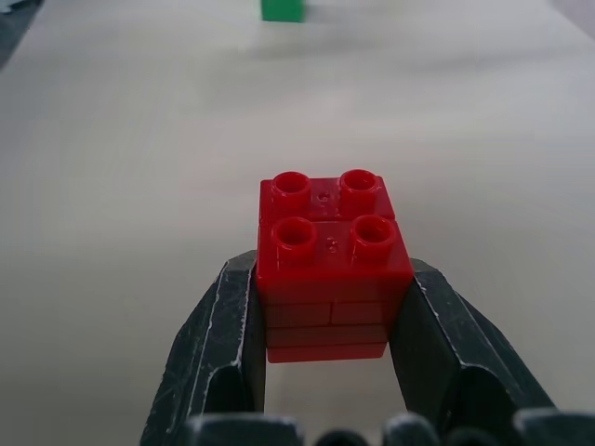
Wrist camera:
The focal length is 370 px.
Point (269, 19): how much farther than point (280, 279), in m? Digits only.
0.177
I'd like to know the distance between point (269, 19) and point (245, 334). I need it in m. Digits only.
0.245
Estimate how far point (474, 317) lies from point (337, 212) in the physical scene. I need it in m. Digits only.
0.034
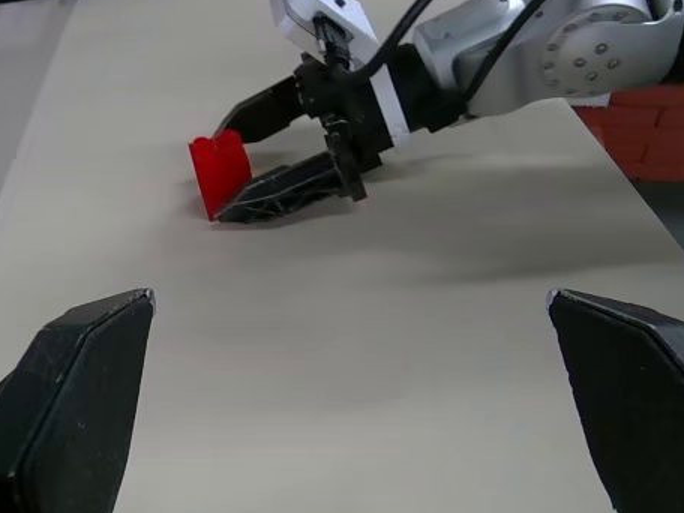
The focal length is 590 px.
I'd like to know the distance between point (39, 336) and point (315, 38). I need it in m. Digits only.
0.252
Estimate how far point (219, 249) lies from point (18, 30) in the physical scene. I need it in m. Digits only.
0.418
